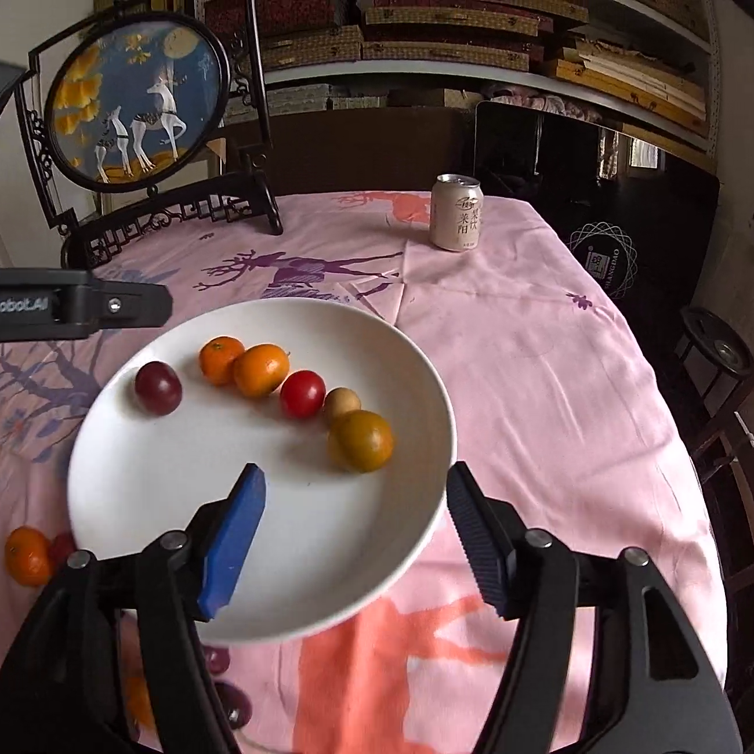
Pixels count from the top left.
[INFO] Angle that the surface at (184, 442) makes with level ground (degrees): 3
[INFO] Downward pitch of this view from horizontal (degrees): 46
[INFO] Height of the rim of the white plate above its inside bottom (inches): 1
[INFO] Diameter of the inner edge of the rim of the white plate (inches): 10
